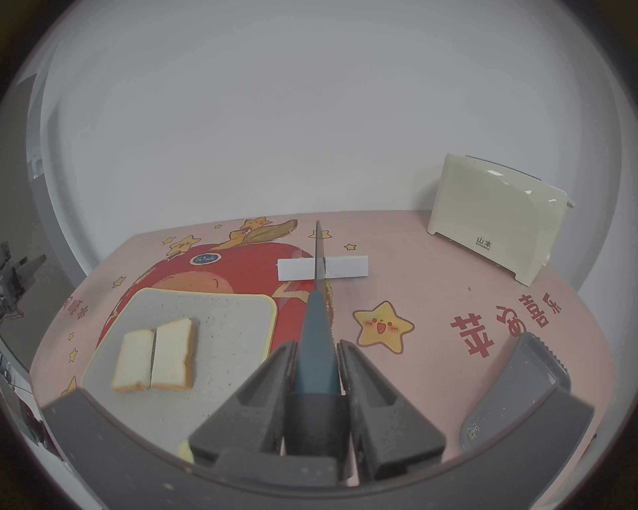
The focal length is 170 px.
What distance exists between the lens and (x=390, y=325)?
0.164m

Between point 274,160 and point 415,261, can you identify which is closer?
point 415,261

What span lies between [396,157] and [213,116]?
425 millimetres

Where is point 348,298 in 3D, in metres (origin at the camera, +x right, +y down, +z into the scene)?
(0.034, 0.051, 0.198)

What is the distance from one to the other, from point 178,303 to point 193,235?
241mm

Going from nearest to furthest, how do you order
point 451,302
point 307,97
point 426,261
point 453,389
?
point 453,389, point 451,302, point 426,261, point 307,97

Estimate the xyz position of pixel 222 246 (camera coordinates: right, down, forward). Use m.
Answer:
(-0.191, -0.017, 0.314)

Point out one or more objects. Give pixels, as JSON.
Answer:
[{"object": "grey knife sheath", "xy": [515, 392]}]

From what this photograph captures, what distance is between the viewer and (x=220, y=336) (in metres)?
0.157

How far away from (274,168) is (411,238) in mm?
328

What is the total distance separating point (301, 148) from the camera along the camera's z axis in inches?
13.23

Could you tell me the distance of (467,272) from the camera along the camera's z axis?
0.712 ft

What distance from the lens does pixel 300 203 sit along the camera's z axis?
40.8 centimetres

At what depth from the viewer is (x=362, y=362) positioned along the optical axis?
69mm

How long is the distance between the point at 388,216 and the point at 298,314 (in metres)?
0.317

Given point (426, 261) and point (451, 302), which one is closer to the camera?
point (451, 302)

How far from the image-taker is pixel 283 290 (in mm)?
213

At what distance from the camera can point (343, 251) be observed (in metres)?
0.279
